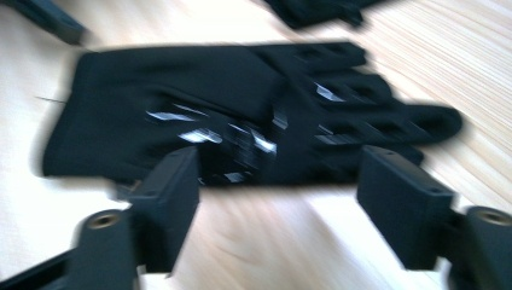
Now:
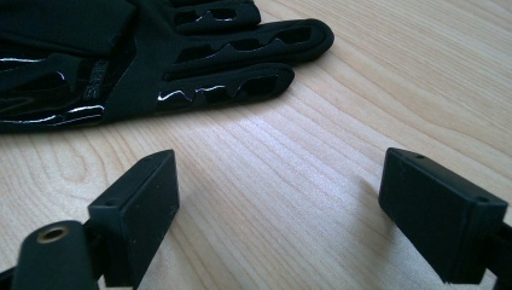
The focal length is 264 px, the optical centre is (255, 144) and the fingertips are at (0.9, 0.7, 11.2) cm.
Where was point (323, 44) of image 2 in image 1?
[453, 130]
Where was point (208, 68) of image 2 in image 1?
[349, 144]
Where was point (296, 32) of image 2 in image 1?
[428, 116]
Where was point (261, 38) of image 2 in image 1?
[395, 119]
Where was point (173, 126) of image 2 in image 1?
[310, 195]
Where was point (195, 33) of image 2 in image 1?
[334, 108]
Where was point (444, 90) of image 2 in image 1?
out of view
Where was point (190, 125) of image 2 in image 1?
[325, 196]
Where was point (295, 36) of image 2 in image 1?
[427, 121]
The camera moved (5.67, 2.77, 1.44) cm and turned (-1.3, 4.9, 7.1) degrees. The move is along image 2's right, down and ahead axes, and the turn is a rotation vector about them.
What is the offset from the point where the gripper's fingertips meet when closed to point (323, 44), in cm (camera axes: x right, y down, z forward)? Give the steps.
Match in image 1: (453, 130)
Lens distortion: small
With the camera's turn undone = (453, 130) rotated by (1.3, -4.9, -7.1) degrees = (417, 103)
Shift in x = 417 - 323 = 94 px
Pixels from centre = 417 - 255 = 162 px
Depth = (focal length * move right - pixels from centre * move ahead) / shift = (264 * 5.67 - 162 * 1.44) / 94 = (1496.88 - 233.28) / 94 = 1263.6 / 94 = 13.4 cm
Right of the camera = (x - centre x) * depth / focal length = (323 - 255) * 13.4 / 264 = 3.5 cm
Down from the camera = (y - centre y) * depth / focal length = (44 - 144) * 13.4 / 264 = -5.1 cm
Offset = (right, down, depth) - fingertips = (3.5, -5.1, 13.4) - (0.9, 0.7, 11.2) = (2.6, -5.8, 2.2) cm
Between the fingers? no
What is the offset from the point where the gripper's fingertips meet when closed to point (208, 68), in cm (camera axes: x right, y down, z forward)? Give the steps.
Match in image 1: (349, 144)
Lens distortion: small
With the camera's turn undone = (349, 144) rotated by (1.3, -4.9, -7.1) degrees = (323, 128)
Shift in x = 323 - 208 = 115 px
Pixels from centre = 323 - 255 = 68 px
Depth = (focal length * move right - pixels from centre * move ahead) / shift = (264 * 5.67 - 68 * 1.44) / 115 = (1496.88 - 97.92) / 115 = 1398.96 / 115 = 12.2 cm
Right of the camera = (x - centre x) * depth / focal length = (208 - 255) * 12.2 / 264 = -2.2 cm
Down from the camera = (y - centre y) * depth / focal length = (68 - 144) * 12.2 / 264 = -3.5 cm
Offset = (right, down, depth) - fingertips = (-2.2, -3.5, 12.2) - (0.9, 0.7, 11.2) = (-3.1, -4.2, 1.0) cm
Between the fingers? no
